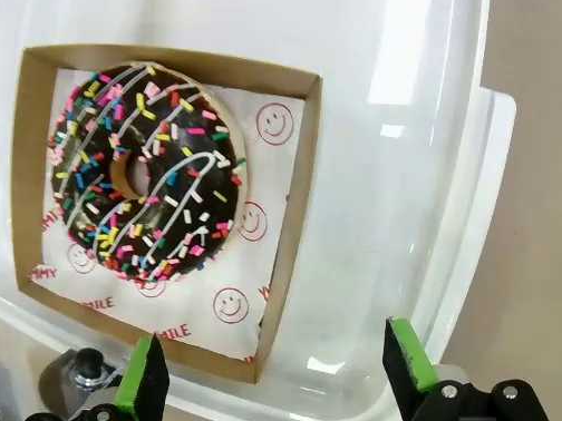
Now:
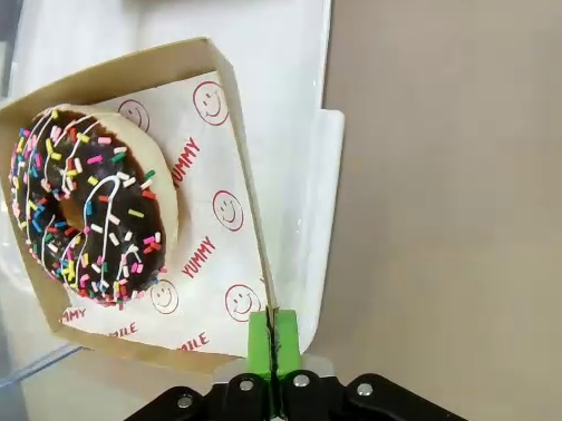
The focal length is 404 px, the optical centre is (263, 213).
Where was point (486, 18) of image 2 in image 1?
out of view
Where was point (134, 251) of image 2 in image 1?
moved
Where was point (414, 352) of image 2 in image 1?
hidden
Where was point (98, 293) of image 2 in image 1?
moved
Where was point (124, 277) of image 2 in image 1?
moved
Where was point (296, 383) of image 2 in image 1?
on the gripper
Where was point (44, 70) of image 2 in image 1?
out of view
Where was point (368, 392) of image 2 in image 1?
on the gripper
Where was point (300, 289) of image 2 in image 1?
hidden
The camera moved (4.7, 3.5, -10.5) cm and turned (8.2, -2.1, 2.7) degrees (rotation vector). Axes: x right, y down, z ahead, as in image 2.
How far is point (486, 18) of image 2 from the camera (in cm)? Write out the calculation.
In image 1: out of view, so can't triangulate
Estimated depth ≈ 22.1 cm
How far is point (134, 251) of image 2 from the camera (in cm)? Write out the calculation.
In image 1: it moved, so can't triangulate
Estimated depth ≈ 15.0 cm
